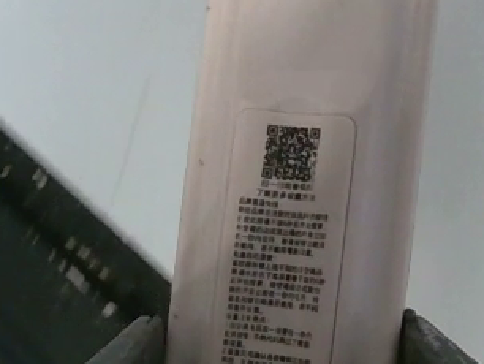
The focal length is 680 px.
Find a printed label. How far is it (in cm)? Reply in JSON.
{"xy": [282, 242], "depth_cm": 13.0}
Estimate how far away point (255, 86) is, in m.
0.13
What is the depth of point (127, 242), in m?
0.34
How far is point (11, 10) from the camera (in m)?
0.37
